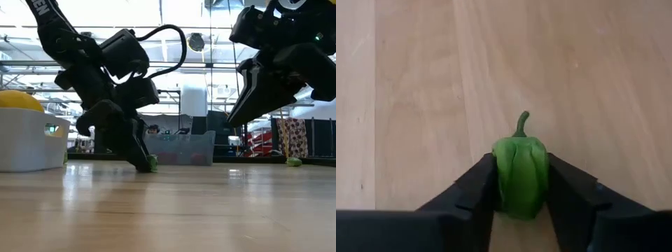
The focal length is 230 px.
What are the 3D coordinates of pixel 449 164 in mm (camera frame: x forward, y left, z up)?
(109, 26, -19)

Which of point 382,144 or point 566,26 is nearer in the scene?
point 382,144

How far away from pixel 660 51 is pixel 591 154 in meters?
0.08

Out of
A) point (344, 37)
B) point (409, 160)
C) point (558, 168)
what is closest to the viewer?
point (558, 168)

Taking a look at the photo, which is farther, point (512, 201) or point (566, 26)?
point (566, 26)

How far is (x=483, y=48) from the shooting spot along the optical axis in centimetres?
13.0

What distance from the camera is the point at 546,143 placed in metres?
0.11

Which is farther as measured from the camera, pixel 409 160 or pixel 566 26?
pixel 566 26

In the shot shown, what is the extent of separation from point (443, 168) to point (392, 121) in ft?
0.12

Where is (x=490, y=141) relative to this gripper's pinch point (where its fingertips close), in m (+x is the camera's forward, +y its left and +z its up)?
(0.004, 0.014, 0.012)

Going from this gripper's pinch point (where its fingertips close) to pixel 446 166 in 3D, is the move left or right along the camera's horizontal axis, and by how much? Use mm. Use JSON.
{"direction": "left", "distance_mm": 36}

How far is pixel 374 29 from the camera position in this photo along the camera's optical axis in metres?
0.13

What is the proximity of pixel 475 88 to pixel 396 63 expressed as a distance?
0.156 feet

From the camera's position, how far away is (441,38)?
0.13 m

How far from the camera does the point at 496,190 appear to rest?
93mm

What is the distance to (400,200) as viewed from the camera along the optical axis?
103mm

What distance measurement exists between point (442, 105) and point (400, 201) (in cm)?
5.1

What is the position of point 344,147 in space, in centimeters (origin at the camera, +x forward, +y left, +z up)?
(11.0, 7.9, -1.1)

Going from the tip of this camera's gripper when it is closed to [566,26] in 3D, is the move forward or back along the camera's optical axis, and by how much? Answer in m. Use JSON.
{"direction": "forward", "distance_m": 0.027}

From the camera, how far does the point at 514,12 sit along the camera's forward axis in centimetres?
13.9

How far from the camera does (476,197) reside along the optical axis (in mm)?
66

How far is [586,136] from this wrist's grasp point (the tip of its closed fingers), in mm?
38

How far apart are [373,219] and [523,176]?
6.4 cm

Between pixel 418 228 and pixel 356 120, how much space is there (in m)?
0.10

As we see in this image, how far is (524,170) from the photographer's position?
9.2 cm

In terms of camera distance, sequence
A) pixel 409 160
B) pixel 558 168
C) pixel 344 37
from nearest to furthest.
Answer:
pixel 558 168 < pixel 409 160 < pixel 344 37

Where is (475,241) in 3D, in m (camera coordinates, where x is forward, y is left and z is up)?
(0.065, 0.008, -0.033)
